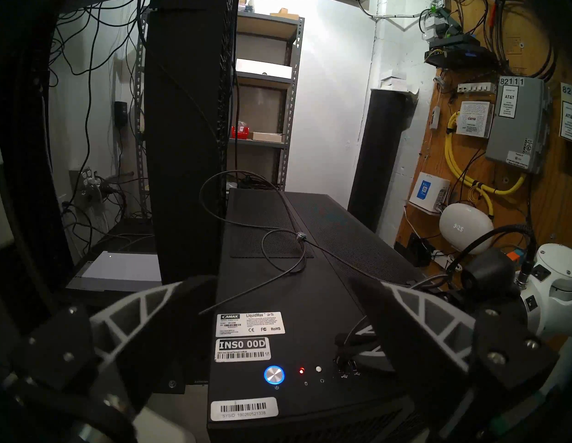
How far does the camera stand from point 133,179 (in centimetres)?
151.4

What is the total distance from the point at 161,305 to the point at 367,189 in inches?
69.86

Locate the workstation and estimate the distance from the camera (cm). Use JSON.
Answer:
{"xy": [325, 298], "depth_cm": 28.3}

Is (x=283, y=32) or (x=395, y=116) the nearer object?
(x=283, y=32)

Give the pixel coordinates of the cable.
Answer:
[302,237]

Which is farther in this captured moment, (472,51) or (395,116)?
(395,116)

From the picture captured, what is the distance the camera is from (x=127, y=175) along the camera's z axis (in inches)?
58.57

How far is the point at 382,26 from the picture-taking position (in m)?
1.395

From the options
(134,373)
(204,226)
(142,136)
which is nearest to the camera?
(134,373)

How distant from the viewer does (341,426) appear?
0.165 m

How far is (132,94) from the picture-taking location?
1333 millimetres

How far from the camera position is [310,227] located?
486 mm

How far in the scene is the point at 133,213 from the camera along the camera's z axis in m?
1.532

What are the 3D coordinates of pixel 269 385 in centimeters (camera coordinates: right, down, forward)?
(-1.4, 13.7, 17.2)

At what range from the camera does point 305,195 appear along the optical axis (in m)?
0.716

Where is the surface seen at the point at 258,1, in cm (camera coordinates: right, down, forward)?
(-18.4, -151.1, 126.2)

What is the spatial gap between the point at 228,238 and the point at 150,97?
29.5 centimetres

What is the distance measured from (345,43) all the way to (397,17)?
0.477m

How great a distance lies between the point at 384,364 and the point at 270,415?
10.0 centimetres
